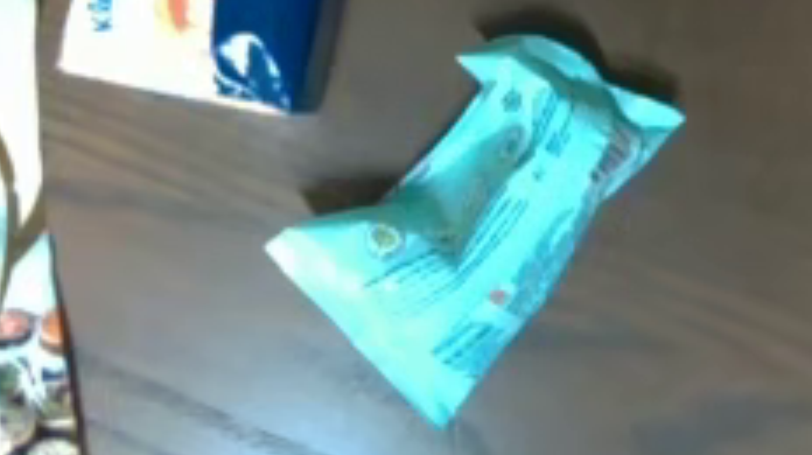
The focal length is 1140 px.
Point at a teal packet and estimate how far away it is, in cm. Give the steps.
Location: (432, 267)
Edges: (351, 341), (606, 86)
Apparent size = √((606 − 351)² + (341 − 86)²) = 361 px
Physical size ≈ 11.5 cm
Depth = focal length × physical size / apparent size = 1140 × 11.5 / 361 = 36.3 cm
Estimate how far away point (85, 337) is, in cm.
39.4
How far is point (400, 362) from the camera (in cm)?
36.5
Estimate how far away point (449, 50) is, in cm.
39.5
